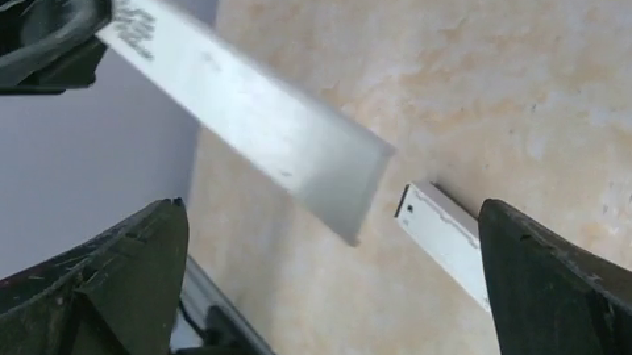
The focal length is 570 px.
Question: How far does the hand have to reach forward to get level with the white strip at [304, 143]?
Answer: roughly 0.013 m

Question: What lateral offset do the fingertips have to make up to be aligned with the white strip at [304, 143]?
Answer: left: 0.007 m

